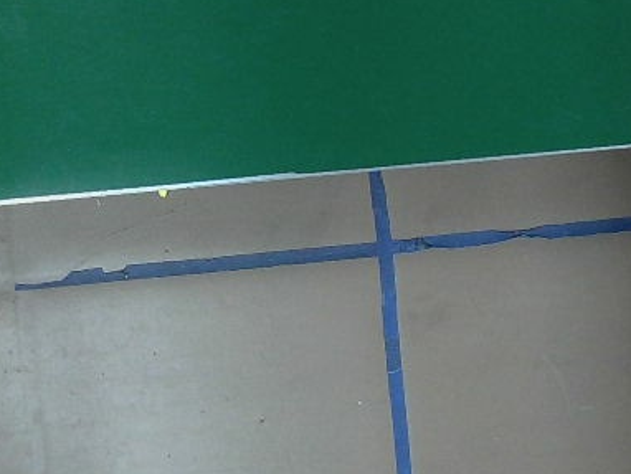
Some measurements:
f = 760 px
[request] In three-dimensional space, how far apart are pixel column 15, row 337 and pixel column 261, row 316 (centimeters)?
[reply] 16.7 cm.
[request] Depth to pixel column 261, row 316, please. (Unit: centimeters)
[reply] 52.7 cm.
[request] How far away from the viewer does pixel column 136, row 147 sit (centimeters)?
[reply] 44.8 cm.
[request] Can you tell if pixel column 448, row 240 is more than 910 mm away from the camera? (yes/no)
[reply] No.
